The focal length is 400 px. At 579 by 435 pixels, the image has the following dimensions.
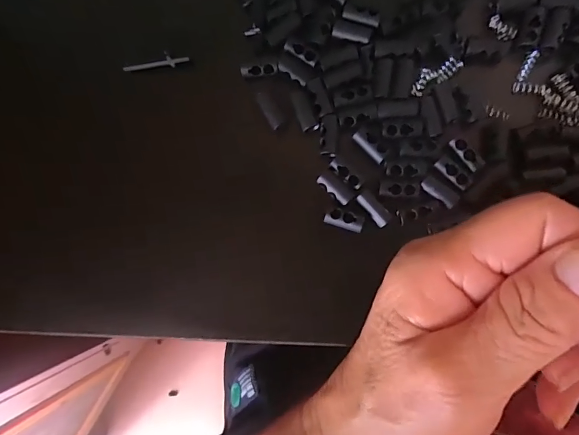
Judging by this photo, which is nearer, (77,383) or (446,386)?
(446,386)

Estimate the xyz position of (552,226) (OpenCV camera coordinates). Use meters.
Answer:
(0.077, 0.003, 0.117)

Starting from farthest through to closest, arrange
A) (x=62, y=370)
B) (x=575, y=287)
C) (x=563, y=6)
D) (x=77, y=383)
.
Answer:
(x=77, y=383), (x=62, y=370), (x=563, y=6), (x=575, y=287)

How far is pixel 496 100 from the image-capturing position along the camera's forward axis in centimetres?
18.8

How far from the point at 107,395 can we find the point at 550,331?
2.879ft

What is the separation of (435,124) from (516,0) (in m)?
0.068

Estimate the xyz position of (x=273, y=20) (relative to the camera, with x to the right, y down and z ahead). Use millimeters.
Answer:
(-8, -96, 194)

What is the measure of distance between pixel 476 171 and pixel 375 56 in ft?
0.231

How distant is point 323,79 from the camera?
0.187 metres

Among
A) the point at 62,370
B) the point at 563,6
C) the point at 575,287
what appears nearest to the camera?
the point at 575,287

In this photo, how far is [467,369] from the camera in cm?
11.0

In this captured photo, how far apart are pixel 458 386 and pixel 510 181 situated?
0.105 metres

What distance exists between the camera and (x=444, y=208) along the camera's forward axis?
179 millimetres

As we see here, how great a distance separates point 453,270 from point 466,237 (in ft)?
0.038

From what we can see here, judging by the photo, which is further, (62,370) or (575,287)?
(62,370)

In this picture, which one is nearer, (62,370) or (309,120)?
(309,120)

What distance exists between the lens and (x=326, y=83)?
186 mm

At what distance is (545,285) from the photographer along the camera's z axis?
111mm

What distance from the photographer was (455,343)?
115 mm

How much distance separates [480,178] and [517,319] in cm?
8.5

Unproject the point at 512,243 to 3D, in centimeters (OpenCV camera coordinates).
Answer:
(6.7, 0.8, 12.0)

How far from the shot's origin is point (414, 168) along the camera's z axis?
180 millimetres

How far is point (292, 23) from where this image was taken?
0.190 metres
